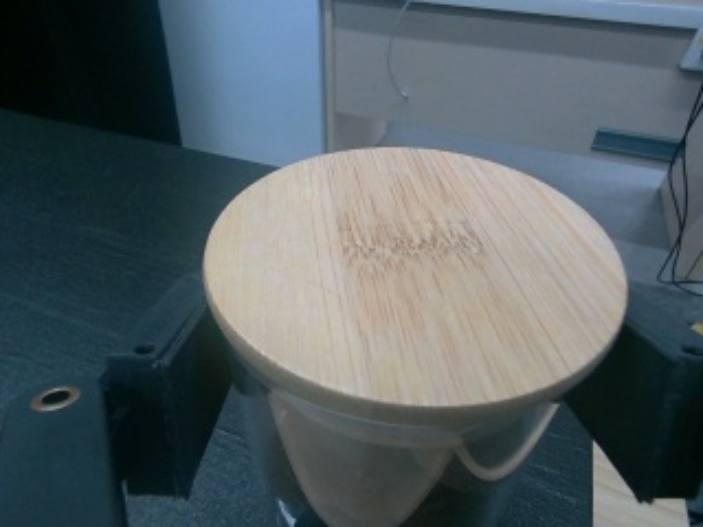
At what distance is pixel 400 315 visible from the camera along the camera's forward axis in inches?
2.38

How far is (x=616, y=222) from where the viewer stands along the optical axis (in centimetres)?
163.4

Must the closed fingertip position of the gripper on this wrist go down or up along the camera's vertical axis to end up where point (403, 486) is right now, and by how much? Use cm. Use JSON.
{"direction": "down", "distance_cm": 2.4}

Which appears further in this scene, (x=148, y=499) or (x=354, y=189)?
(x=148, y=499)

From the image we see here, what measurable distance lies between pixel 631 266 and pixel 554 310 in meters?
1.70

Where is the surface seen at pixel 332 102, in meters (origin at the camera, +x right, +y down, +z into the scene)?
(-0.061, -0.526, 1.556)

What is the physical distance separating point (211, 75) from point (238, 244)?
177.9cm

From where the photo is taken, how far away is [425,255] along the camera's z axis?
70mm

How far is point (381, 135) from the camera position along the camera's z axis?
1625mm

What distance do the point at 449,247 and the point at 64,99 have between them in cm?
169.9

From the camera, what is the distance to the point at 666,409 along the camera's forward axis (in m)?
0.07

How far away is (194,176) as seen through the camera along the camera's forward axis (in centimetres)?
29.1

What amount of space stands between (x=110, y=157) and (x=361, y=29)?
4.071ft

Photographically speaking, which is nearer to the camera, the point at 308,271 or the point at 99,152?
the point at 308,271

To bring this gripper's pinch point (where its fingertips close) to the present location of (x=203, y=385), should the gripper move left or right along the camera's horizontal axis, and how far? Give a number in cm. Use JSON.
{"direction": "left", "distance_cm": 3.2}

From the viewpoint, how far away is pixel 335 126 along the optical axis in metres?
1.61

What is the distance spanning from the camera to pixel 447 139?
1586 millimetres

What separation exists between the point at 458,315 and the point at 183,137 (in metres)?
2.02

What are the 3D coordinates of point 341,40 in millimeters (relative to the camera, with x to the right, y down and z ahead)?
(-29, -664, 1418)

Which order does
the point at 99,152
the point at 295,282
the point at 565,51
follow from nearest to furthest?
the point at 295,282, the point at 99,152, the point at 565,51

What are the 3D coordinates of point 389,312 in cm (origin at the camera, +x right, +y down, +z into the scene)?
(0.5, 0.6, 6.1)

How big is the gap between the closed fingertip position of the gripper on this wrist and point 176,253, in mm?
153

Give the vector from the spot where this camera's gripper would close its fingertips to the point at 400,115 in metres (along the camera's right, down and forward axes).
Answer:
(0.147, -0.472, 1.387)

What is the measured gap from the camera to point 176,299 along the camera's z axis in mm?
79

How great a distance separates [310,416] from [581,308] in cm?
3.7

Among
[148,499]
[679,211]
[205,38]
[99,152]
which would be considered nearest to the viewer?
[148,499]
